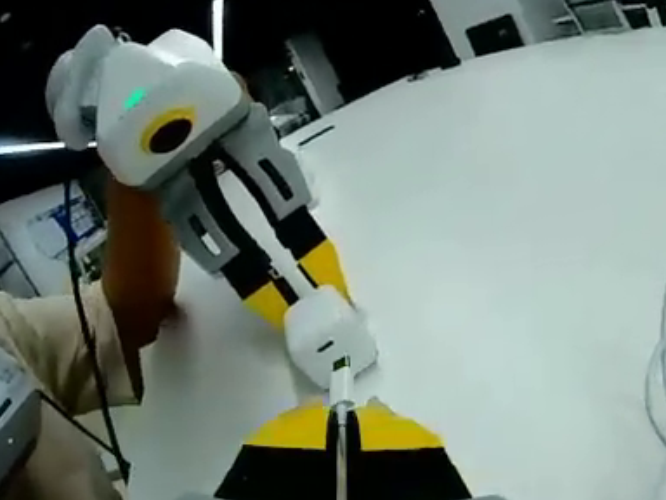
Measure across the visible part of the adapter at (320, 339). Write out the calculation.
Real size ≈ 3.7 cm
Edge pixels: (289, 355), (362, 318)
Size in pixels = sqrt((362 - 289)^2 + (355 - 318)^2) = 82 px
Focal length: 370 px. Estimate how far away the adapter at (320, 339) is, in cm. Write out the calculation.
Depth = focal length * real size / size in pixels = 370 * 3.7 / 82 = 16.7 cm
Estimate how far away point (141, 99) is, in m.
0.132
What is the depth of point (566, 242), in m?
0.182
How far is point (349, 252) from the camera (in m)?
0.305
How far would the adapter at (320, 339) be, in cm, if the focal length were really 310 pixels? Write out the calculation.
Depth = focal length * real size / size in pixels = 310 * 3.7 / 82 = 14.0 cm
